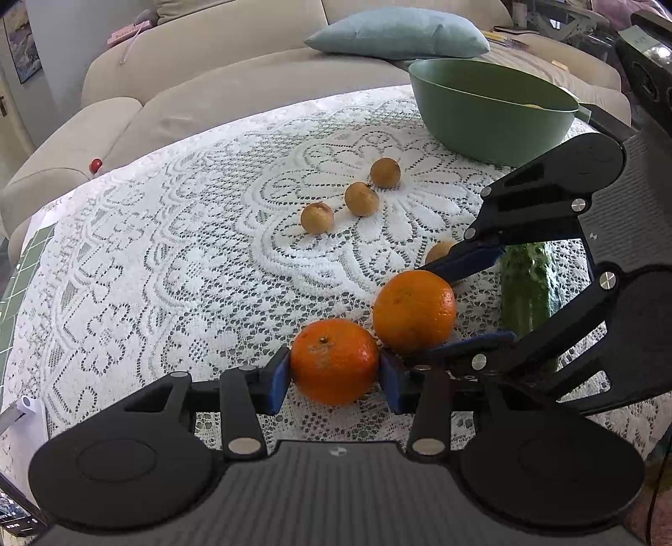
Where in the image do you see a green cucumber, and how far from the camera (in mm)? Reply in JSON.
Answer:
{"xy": [527, 290], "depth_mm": 150}

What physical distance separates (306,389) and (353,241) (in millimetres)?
126

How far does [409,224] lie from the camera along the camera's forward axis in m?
0.236

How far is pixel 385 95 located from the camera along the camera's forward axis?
17.28 inches

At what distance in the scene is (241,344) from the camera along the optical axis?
0.186 metres

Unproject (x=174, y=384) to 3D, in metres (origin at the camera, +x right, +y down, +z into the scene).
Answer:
(-0.051, 0.033, 0.085)

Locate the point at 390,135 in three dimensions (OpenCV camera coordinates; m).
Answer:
(0.063, -0.173, 0.341)

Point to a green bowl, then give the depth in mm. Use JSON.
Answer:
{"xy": [482, 113], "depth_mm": 224}

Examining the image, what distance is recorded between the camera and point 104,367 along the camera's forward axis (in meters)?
0.182

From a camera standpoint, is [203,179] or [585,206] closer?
[585,206]

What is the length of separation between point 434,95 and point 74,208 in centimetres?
52.2

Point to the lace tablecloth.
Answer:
(177, 260)

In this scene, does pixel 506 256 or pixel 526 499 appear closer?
pixel 526 499

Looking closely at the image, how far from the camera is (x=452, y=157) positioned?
297 millimetres

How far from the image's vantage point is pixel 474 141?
0.258 metres

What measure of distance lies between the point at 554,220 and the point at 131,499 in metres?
0.170

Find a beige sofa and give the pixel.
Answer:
[189, 76]

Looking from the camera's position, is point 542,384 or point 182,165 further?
point 182,165

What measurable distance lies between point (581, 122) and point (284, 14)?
1.049m

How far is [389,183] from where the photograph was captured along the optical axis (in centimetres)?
26.0

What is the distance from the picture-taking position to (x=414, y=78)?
10.15 inches
